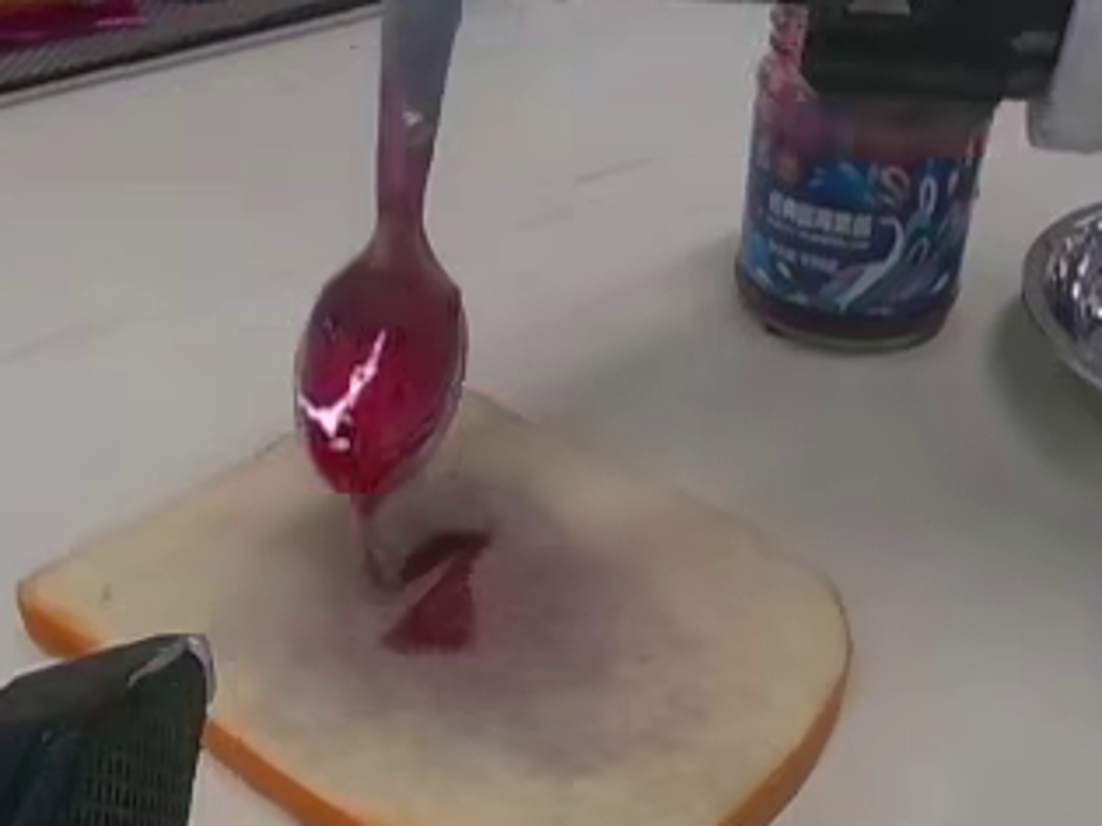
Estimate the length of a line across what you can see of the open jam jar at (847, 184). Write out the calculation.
Actual span ≈ 5.5 cm
Opposite edges: (746, 165), (970, 207)
Span in pixels = √((970 - 746)² + (207 - 165)²) = 228 px
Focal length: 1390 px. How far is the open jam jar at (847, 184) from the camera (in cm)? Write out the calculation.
Depth = focal length × actual span / span in pixels = 1390 × 5.5 / 228 = 33.5 cm
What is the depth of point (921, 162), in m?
0.322
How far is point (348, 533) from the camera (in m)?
0.268
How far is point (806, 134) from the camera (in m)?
0.323
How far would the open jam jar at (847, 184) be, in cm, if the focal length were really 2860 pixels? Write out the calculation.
Depth = focal length × actual span / span in pixels = 2860 × 5.5 / 228 = 69.0 cm
